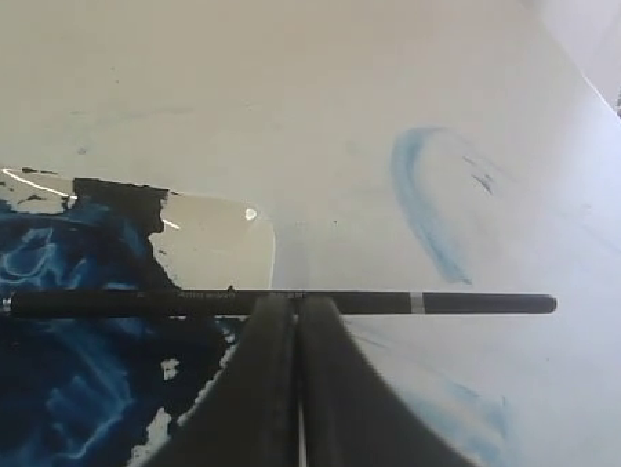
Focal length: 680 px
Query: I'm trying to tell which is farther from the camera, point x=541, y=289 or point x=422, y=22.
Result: point x=422, y=22
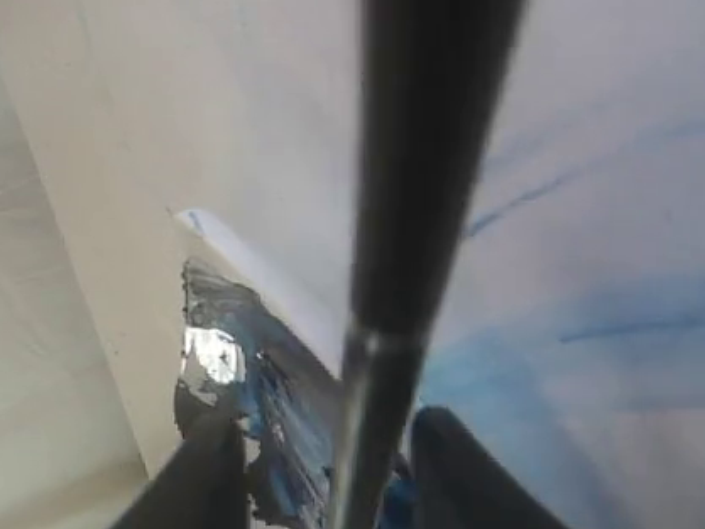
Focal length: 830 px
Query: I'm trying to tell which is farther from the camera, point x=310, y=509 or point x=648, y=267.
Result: point x=310, y=509
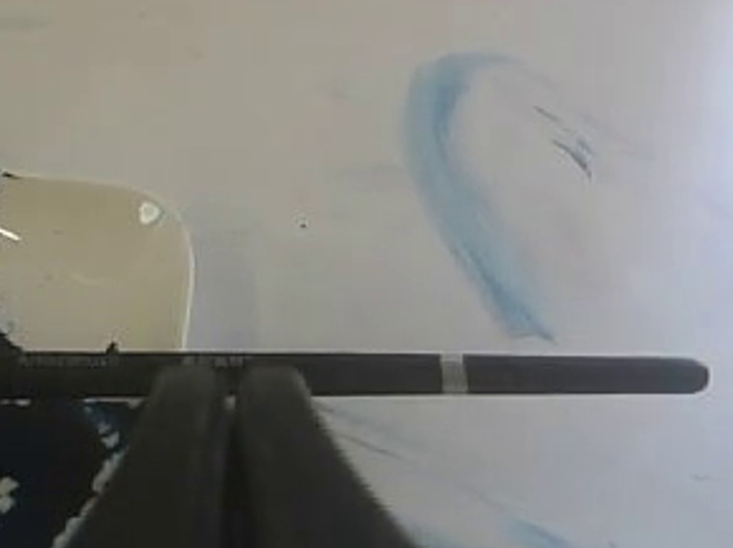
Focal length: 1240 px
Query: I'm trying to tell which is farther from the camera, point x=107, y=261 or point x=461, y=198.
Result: point x=461, y=198
